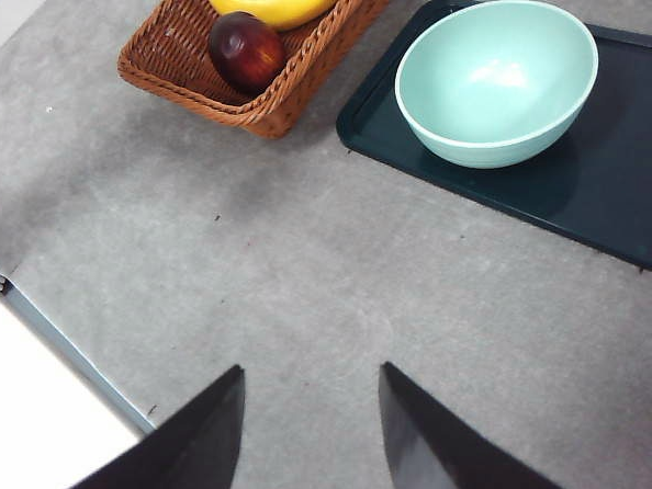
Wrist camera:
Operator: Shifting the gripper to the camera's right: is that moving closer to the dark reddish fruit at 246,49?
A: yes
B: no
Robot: B
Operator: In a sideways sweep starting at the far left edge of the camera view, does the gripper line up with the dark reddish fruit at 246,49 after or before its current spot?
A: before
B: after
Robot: A
